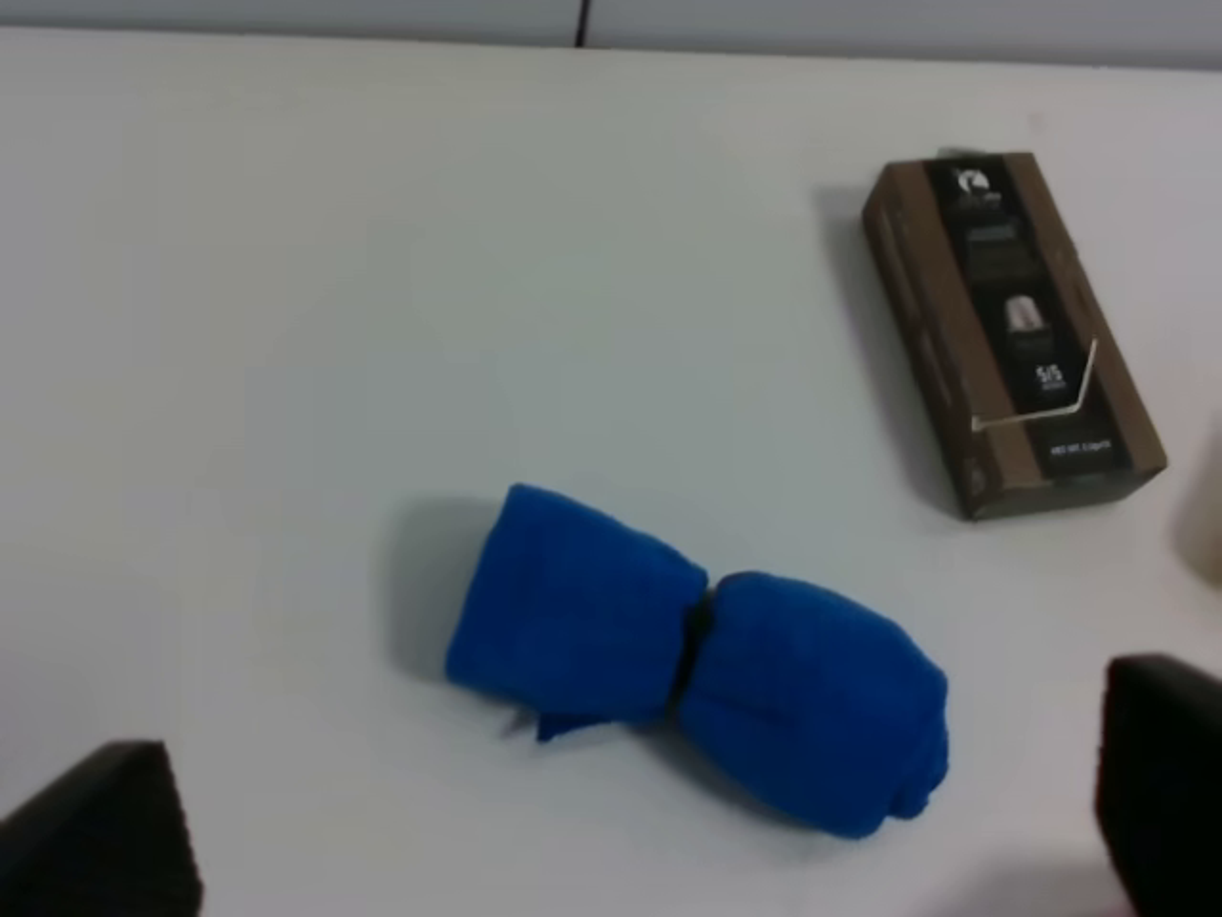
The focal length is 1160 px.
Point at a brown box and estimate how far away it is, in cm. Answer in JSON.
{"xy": [1041, 421], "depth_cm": 42.1}
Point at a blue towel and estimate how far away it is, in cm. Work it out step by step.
Pixel: (592, 625)
Endpoints: (471, 589), (946, 757)
Apparent span = sqrt((946 - 471)^2 + (757 - 589)^2) = 504 px
Actual span ≈ 15.1 cm
Depth = focal length * actual span / apparent span = 1160 * 15.1 / 504 = 34.8 cm
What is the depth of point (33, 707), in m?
0.354
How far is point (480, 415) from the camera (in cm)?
43.0
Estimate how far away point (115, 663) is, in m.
0.364
